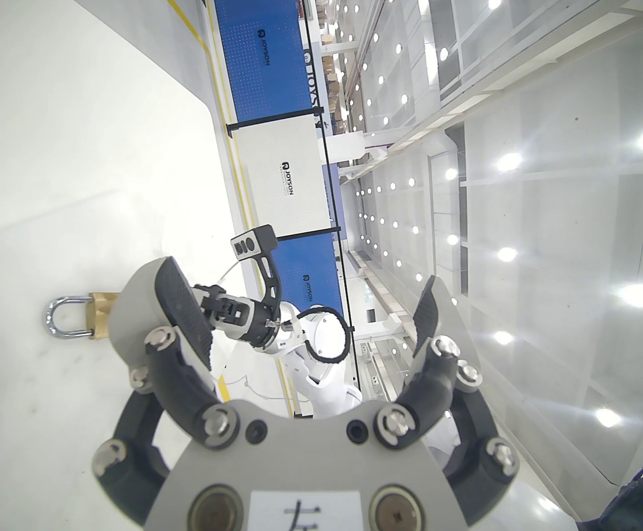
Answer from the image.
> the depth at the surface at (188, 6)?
173 cm.
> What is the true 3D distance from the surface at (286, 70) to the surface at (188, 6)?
91 cm.
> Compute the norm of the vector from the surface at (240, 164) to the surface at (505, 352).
533 cm.
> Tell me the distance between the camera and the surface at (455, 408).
8 cm.
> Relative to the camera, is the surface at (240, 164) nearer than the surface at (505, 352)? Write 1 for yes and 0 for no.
1
